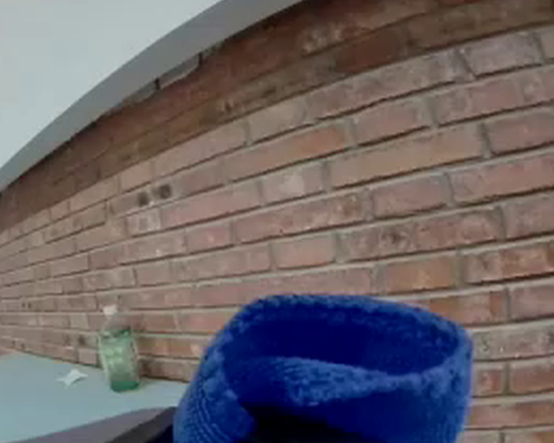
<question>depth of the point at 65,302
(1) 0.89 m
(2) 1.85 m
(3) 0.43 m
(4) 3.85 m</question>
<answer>1</answer>
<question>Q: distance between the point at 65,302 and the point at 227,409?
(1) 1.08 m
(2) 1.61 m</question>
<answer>1</answer>
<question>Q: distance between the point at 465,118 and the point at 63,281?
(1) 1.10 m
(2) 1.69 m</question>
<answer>1</answer>
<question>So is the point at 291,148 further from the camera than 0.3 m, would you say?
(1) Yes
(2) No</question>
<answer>1</answer>
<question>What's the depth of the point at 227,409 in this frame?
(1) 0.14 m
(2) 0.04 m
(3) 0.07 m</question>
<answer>3</answer>
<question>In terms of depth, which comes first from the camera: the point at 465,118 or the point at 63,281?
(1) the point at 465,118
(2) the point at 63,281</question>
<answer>1</answer>
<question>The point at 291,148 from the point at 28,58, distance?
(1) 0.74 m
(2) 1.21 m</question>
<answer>1</answer>
